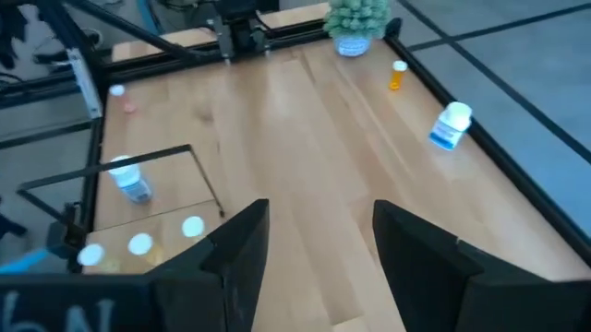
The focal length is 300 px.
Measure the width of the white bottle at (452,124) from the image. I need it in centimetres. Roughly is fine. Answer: Looks like 5 cm.
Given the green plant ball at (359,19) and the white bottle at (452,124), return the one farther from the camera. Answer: That's the green plant ball.
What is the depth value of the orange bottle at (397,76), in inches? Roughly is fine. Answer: Looks like 25 in.
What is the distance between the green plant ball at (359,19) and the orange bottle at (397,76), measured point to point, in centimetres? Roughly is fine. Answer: About 15 cm, straight-line.
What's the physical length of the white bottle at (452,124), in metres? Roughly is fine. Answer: It's 0.09 m long.
